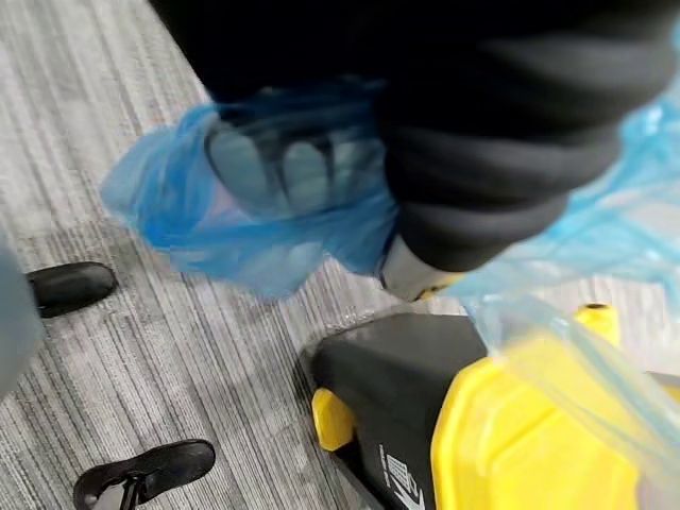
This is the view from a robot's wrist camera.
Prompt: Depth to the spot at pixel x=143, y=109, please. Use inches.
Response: 21.4 inches.

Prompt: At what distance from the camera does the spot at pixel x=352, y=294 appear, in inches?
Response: Close to 28.2 inches.

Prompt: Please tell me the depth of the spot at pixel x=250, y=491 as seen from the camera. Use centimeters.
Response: Close to 59.9 centimeters.

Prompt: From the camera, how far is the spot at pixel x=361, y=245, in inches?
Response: About 4.2 inches.

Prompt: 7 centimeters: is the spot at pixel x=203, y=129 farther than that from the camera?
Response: Yes.

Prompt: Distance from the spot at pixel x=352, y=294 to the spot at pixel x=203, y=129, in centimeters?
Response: Roughly 63.1 centimeters.

